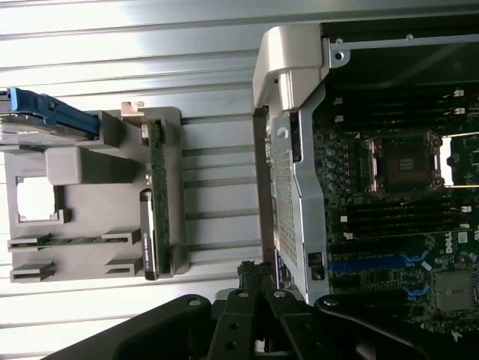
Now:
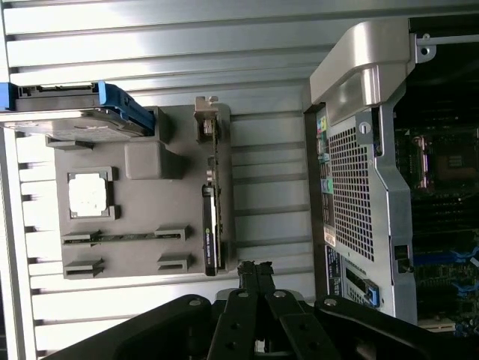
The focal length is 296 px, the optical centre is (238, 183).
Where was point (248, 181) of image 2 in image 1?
[203, 185]
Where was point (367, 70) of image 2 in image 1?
[282, 75]
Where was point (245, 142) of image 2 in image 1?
[197, 145]
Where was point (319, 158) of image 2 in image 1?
[268, 162]
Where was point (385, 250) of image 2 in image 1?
[301, 256]
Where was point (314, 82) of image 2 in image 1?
[254, 86]
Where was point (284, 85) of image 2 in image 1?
[234, 88]
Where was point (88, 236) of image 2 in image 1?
[35, 240]
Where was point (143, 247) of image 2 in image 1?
[94, 250]
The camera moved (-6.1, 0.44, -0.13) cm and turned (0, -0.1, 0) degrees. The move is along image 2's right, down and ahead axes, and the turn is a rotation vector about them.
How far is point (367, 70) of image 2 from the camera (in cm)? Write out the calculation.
In image 1: (282, 75)
Lens distortion: small
With the camera's turn undone = (282, 75) rotated by (0, 0.1, 0) degrees = (283, 75)
Disparity in x = 283 − 367 = -84 px
Pixels from centre = 283 − 238 = 45 px
Depth = (focal length × move right − pixels from centre × move ahead) / disparity = (296 × (-6.1) − 45 × (-0.13)) / (-84) = (-1805.6 − (-5.85)) / (-84) = -1799.75 / (-84) = 21.4 cm
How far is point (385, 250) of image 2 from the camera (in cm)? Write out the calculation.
In image 1: (301, 256)
Lens distortion: small
With the camera's turn undone = (301, 256) rotated by (0, 0.1, 0) degrees = (302, 256)
Disparity in x = 302 − 385 = -83 px
Pixels from centre = 302 − 238 = 64 px
Depth = (focal length × move right − pixels from centre × move ahead) / disparity = (296 × (-6.1) − 64 × (-0.13)) / (-83) = (-1805.6 − (-8.32)) / (-83) = -1797.28 / (-83) = 21.7 cm
